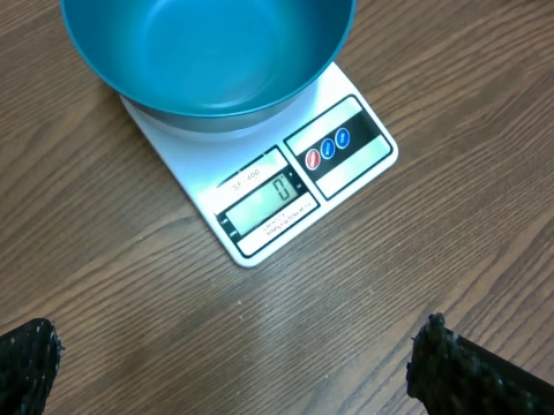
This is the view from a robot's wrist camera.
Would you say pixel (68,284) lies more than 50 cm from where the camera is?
no
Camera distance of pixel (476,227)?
30.6 cm
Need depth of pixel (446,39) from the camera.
33.9 cm
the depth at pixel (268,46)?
27.4 cm
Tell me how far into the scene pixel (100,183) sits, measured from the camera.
27.7 cm
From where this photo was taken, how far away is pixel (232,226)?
26.5 cm
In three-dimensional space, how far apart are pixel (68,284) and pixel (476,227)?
31.2 cm
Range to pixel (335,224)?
29.3 cm
